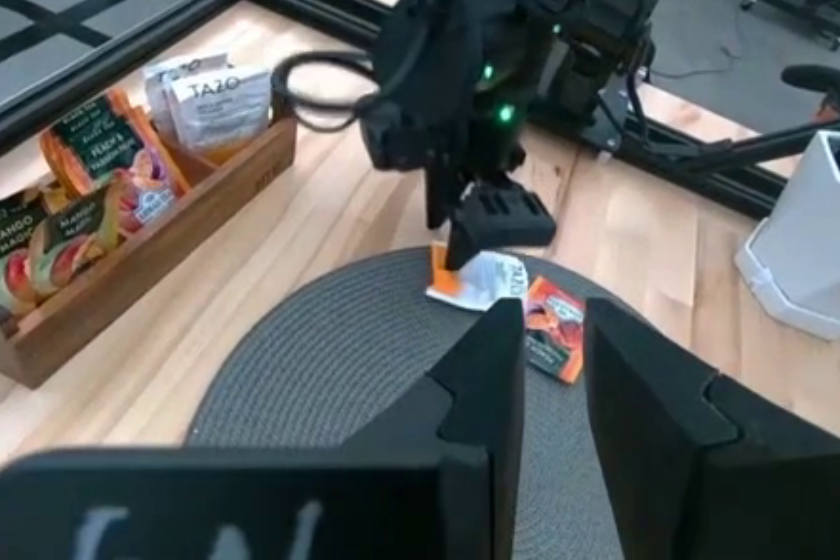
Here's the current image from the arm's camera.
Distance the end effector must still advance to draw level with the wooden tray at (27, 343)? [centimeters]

~17.9 cm

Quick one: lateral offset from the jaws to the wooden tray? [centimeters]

left: 25.7 cm

